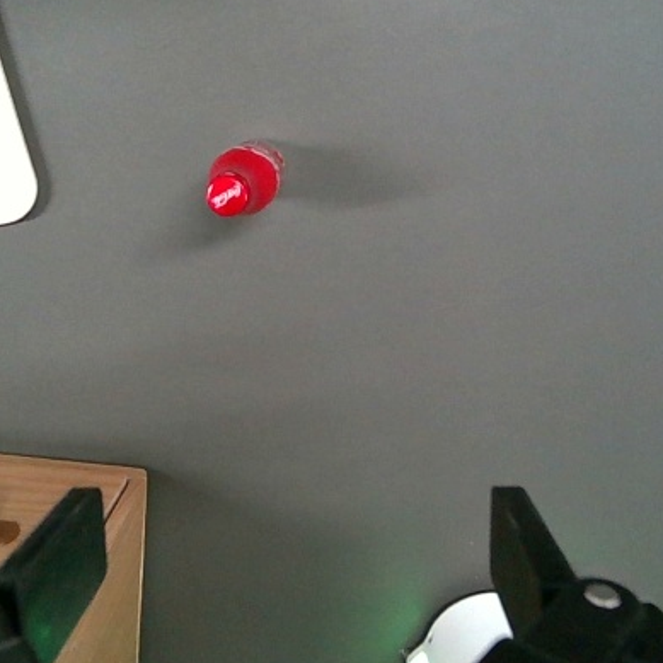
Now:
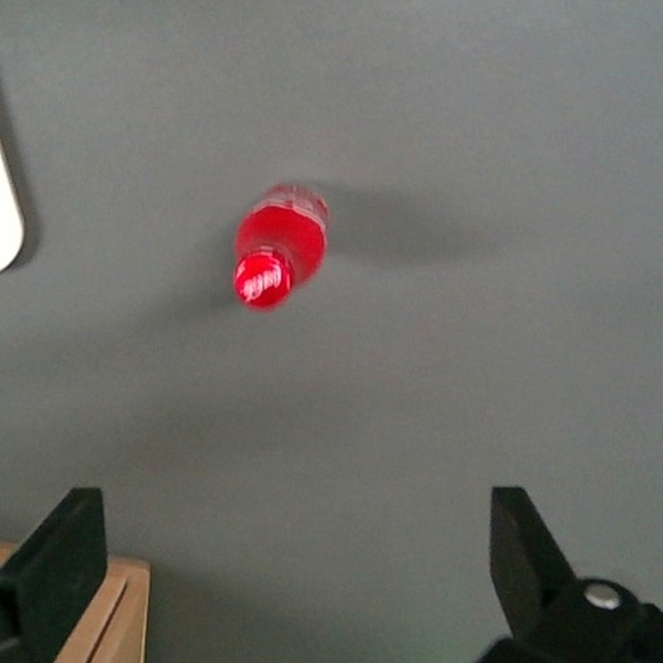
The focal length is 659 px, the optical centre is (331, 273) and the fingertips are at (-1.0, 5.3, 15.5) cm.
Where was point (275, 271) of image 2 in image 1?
[236, 189]
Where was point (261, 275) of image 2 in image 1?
[226, 192]
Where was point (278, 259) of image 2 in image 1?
[239, 182]
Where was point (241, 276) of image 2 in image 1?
[210, 194]
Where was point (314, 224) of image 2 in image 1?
[269, 162]
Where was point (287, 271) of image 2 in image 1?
[245, 191]
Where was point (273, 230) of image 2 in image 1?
[235, 162]
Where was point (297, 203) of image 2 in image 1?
[256, 148]
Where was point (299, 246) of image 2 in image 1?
[256, 175]
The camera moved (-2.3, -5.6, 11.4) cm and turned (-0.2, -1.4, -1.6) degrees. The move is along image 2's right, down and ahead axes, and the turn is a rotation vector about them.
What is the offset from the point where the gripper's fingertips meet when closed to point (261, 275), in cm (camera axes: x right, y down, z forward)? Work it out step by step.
Match in image 1: (226, 192)
Lens distortion: small
With the camera's turn undone = (226, 192) rotated by (0.2, 1.4, 1.6) degrees = (245, 187)
Shift in y = 187 − 275 = -88 px
Pixels from centre = 187 − 273 = -86 px
Depth = (focal length × move down − pixels from centre × move ahead) / shift = (659 × (-5.6) − (-86) × 11.4) / (-88) = (-3690.4 − (-980.4)) / (-88) = -2710 / (-88) = 30.8 cm
Right of the camera = (x − centre x) × depth / focal length = (261 − 331) × 30.8 / 659 = -3.3 cm
Down from the camera = (y − centre y) × depth / focal length = (275 − 273) × 30.8 / 659 = 0.1 cm
Offset = (right, down, depth) − fingertips = (-3.3, 0.1, 30.8) − (-1.0, 5.3, 15.5) = (-2.3, -5.2, 15.3) cm
Between the fingers? no
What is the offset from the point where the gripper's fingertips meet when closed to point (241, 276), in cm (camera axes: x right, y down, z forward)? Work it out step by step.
Match in image 1: (210, 194)
Lens distortion: small
With the camera's turn undone = (210, 194) rotated by (0.2, 1.4, 1.6) degrees = (229, 189)
Shift in y = 189 − 276 = -87 px
Pixels from centre = 189 − 273 = -84 px
Depth = (focal length × move down − pixels from centre × move ahead) / shift = (659 × (-5.6) − (-84) × 11.4) / (-87) = (-3690.4 − (-957.6)) / (-87) = -2732.8 / (-87) = 31.4 cm
Right of the camera = (x − centre x) × depth / focal length = (241 − 331) × 31.4 / 659 = -4.3 cm
Down from the camera = (y − centre y) × depth / focal length = (276 − 273) × 31.4 / 659 = 0.1 cm
Offset = (right, down, depth) − fingertips = (-4.3, 0.1, 31.4) − (-1.0, 5.3, 15.5) = (-3.3, -5.2, 15.9) cm
Between the fingers? no
